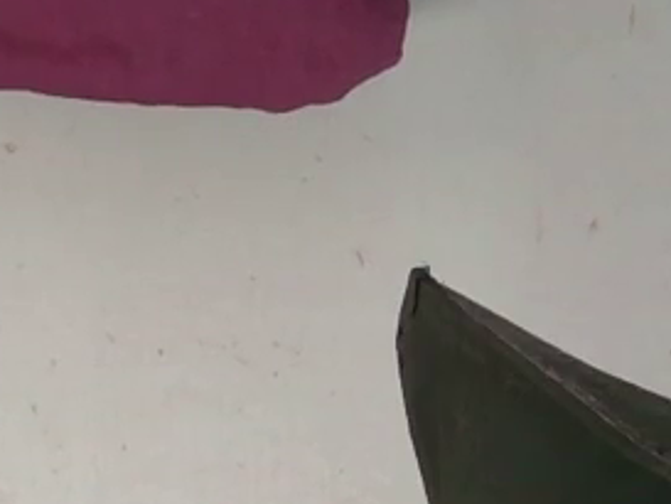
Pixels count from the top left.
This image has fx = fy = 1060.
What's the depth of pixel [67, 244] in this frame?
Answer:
40.1 cm
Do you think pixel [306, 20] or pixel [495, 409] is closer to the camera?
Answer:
Pixel [495, 409]
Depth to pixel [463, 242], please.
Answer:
37.2 cm
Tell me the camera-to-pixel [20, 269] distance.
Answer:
40.6 cm
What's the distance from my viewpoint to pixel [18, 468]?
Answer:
41.0 cm
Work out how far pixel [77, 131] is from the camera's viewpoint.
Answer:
39.9 cm
